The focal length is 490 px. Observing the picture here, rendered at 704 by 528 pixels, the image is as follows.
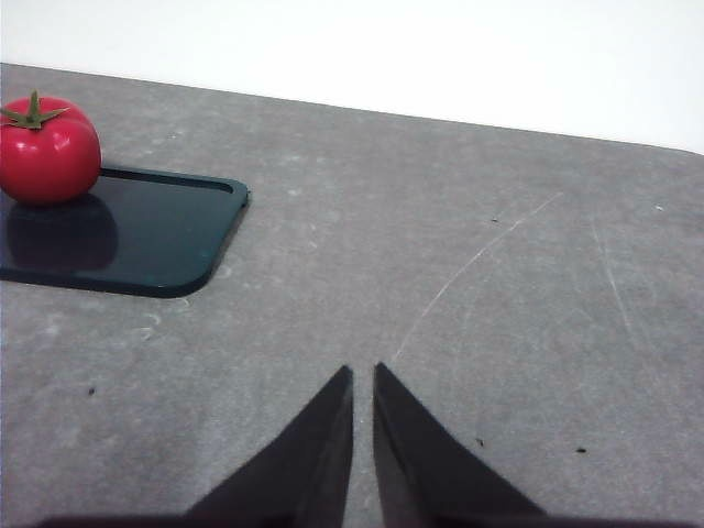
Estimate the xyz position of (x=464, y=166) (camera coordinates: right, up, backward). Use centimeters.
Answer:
(11.9, 11.0, -56.9)

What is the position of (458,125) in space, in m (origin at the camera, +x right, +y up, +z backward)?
(0.136, 0.192, -0.696)

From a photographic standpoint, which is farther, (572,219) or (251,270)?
(572,219)

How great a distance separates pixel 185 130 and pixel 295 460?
0.54 meters

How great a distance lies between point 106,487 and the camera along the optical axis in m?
0.21

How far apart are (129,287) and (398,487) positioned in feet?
0.89

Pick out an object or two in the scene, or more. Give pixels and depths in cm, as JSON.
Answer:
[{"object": "tomato", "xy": [47, 149], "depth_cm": 34.6}, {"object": "tray", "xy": [144, 237], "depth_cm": 36.0}]

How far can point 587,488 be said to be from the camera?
0.24 metres

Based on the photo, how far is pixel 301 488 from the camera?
7.2 centimetres

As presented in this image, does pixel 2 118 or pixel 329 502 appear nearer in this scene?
pixel 329 502

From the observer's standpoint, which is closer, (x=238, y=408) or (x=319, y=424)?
(x=319, y=424)

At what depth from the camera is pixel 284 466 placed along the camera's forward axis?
0.08 metres

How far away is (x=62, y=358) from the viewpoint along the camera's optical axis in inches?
10.40

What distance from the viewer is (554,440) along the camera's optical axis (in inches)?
10.21

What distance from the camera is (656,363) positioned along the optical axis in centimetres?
32.1

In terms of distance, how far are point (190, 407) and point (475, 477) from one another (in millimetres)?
206

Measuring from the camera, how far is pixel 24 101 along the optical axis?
1.214 ft

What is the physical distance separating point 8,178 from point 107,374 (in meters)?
0.18
